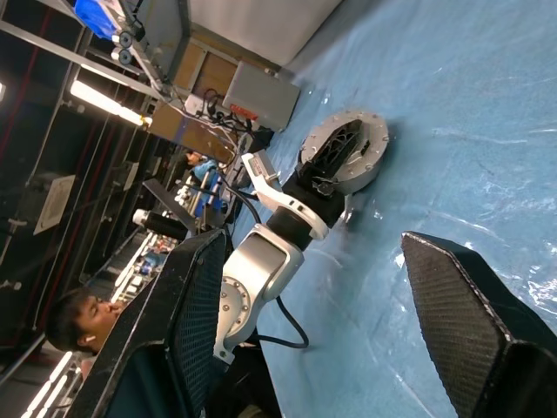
farther from camera (the person at pixel (x=83, y=318) vs pixel (x=285, y=104)) = the person at pixel (x=83, y=318)
pixel (x=337, y=310) depth from viewpoint = 31.8 cm
pixel (x=444, y=21) observed depth = 34.8 cm
foreground pick, pixel (x=70, y=329) vs pixel (x=497, y=228) = pixel (x=497, y=228)
